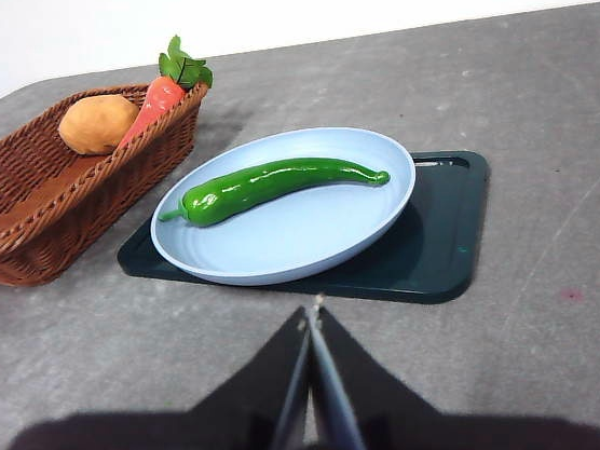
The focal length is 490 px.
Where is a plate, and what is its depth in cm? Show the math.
Position in the image: (296, 236)
Endpoints: (156, 249), (413, 164)
Apparent size = √((413 - 156)² + (249 - 164)²) = 271 px
Actual size ≈ 18.6 cm
Distance from the camera = focal length · actual size / apparent size = 490 · 18.6 / 271 = 33.6 cm
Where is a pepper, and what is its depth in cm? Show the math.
Position in the image: (223, 196)
Endpoints: (178, 207), (361, 165)
Apparent size = √((361 - 178)² + (207 - 165)²) = 188 px
Actual size ≈ 14.4 cm
Distance from the camera = focal length · actual size / apparent size = 490 · 14.4 / 188 = 37.5 cm
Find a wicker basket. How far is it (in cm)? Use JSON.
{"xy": [8, 193], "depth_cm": 48.6}
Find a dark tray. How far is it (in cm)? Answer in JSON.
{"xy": [421, 261], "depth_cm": 30.4}
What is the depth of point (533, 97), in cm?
44.7
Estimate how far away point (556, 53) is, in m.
0.51
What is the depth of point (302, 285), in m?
0.31
